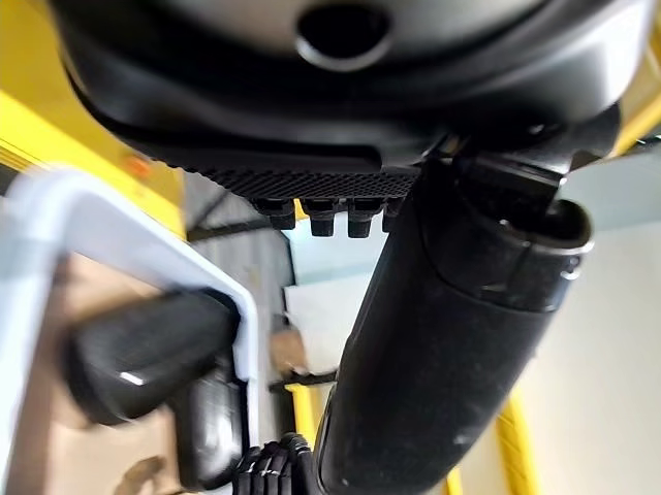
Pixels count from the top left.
how far is point (324, 167) from point (182, 442) in real life
Use cm. Round it. Use a full sentence.

In the real scene, point (182, 442) and point (324, 167) are separated by 49 centimeters, point to point.

Does point (159, 309) sit beyond the 76 centimeters mark from the camera? Reply YES or NO.

NO

what depth is point (324, 167) at
Use cm. Round it. Use a full sentence.

Measured from the camera, point (324, 167) is 6 centimeters away.

Is point (338, 409) further away from the camera than point (255, 35)? Reply YES or NO.

YES

Point (159, 309) from point (255, 35), distance? Use cm. Round it. Use a full sentence.

The direct distance between point (159, 309) and point (255, 35) works out to 47 centimeters.

Pick the nearer of point (380, 422) and point (182, 442). Use a full sentence.

For point (380, 422) versus point (182, 442), closer to the camera is point (380, 422).

